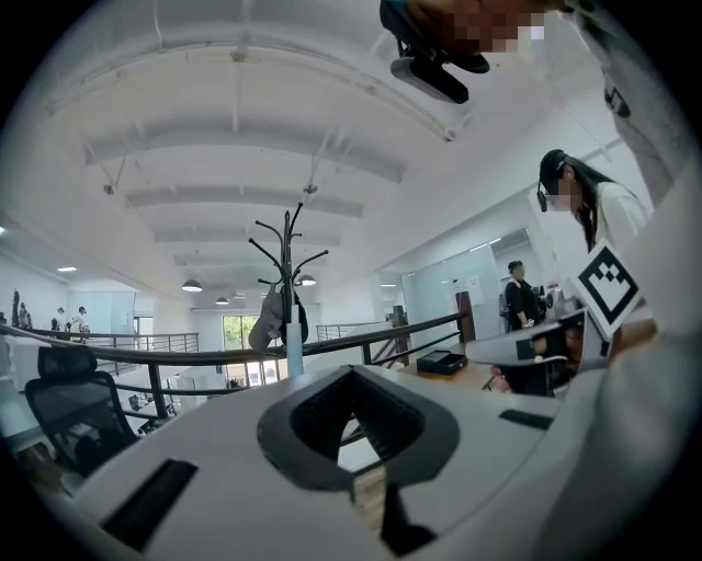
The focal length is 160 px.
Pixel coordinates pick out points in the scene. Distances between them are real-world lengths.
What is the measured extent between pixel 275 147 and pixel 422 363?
3.137m

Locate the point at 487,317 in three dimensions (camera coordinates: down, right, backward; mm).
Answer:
(826, 3251, -3212)

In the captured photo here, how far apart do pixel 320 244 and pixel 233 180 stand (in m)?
2.974

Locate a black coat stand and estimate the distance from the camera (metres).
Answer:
(285,241), 0.788 metres

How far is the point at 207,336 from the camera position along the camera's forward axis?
16.355 ft

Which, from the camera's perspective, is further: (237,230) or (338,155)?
(237,230)

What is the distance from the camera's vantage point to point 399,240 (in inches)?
118.55

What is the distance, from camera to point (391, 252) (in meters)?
3.238

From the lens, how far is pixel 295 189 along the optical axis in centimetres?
311.0

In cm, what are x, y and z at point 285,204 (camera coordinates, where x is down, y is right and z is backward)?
(-172.9, -140.8, -334.9)

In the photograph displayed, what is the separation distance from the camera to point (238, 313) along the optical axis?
557.7 cm

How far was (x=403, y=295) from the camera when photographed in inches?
194.90

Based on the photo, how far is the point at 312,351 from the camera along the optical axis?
1.001 m

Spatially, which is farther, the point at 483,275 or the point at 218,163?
the point at 483,275

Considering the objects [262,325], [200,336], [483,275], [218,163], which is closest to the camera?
[262,325]

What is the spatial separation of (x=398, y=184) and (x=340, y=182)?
117.9cm

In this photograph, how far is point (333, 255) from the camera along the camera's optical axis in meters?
5.509

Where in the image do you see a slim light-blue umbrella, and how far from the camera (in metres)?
(293, 348), 0.625 metres

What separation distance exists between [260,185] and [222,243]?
2.263 m
